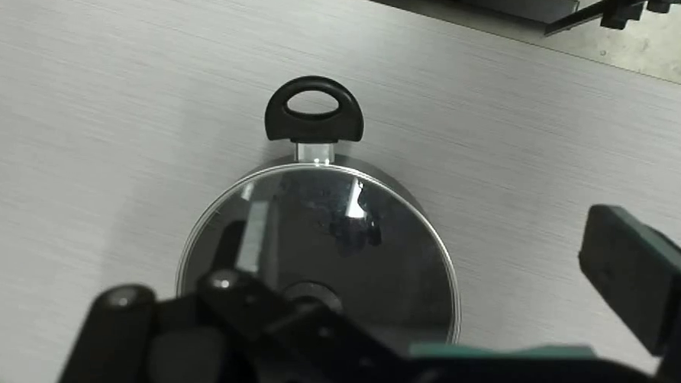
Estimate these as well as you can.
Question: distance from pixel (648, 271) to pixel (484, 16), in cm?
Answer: About 129.9 centimeters.

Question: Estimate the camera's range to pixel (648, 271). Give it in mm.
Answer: About 134 millimeters.

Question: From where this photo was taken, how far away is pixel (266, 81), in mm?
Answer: About 563 millimeters.

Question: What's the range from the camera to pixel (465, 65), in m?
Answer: About 0.544 meters.

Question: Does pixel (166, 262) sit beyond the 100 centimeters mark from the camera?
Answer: Nope.

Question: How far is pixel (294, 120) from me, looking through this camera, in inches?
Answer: About 18.2 inches.

